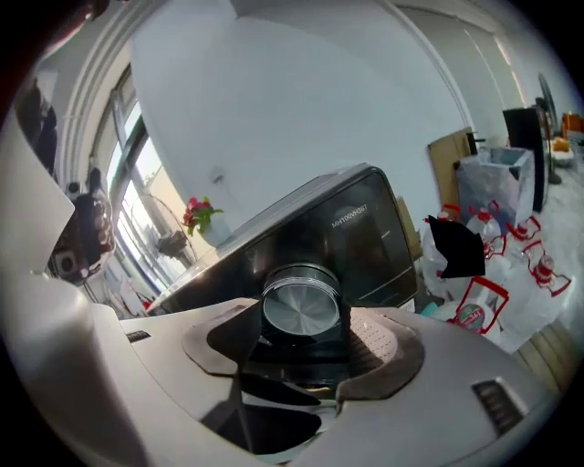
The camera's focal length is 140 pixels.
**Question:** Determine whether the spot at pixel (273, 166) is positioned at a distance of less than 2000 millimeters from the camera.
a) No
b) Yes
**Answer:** b

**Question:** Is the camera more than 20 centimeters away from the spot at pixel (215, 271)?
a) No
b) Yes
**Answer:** a

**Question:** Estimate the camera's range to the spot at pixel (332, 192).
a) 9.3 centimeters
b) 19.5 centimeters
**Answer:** a

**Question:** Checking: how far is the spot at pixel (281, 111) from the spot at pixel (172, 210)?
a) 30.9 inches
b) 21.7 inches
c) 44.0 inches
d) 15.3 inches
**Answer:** c

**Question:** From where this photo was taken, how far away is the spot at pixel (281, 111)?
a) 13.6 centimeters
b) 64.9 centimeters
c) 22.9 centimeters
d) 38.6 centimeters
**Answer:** b

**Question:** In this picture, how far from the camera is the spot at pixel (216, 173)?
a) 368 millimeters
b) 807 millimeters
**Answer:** b

